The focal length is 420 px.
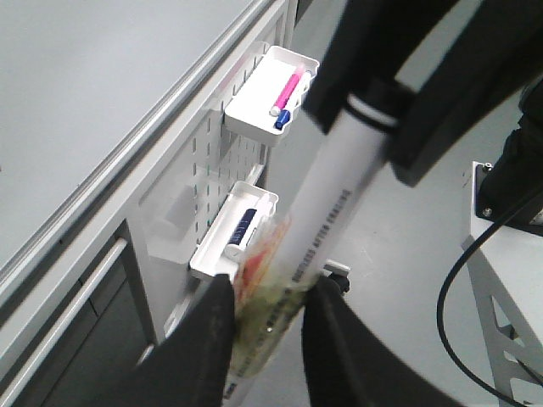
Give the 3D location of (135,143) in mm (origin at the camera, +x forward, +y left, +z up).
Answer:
(342, 112, 35)

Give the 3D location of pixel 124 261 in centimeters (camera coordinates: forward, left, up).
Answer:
(43.5, 15.3, -7.7)

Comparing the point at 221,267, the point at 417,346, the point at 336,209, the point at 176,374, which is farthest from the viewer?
the point at 417,346

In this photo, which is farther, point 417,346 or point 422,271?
point 422,271

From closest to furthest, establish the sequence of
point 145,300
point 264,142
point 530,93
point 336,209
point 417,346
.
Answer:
point 336,209, point 530,93, point 145,300, point 264,142, point 417,346

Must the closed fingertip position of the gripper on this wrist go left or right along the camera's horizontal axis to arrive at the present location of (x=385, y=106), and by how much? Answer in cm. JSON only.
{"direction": "right", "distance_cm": 2.4}

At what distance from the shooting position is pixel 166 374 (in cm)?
6.9

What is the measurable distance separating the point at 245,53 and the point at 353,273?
872mm

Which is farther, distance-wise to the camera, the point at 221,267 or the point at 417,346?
the point at 417,346

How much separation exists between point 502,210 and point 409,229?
976 mm

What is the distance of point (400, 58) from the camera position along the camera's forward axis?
0.291 feet

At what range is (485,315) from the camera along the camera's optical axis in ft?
1.473

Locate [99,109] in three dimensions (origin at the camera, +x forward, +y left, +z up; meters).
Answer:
(0.284, 0.116, 0.052)

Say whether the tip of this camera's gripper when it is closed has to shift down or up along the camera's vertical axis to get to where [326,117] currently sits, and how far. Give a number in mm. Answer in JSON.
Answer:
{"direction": "up", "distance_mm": 49}

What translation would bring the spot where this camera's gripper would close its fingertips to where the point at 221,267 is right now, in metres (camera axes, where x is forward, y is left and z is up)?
(0.558, 0.081, -0.097)

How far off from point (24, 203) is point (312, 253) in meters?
0.212

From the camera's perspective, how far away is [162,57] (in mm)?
340

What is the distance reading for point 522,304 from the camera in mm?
387

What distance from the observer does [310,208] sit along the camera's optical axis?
98 millimetres

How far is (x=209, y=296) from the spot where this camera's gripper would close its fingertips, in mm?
24

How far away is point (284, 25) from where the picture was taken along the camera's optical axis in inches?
26.65

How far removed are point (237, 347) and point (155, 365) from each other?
44 millimetres

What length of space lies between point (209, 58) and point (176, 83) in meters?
0.062

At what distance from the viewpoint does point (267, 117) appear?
58.3 centimetres

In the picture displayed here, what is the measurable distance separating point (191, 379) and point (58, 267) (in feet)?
0.911

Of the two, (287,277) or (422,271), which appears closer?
(287,277)

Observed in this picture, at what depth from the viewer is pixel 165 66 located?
35.0 centimetres
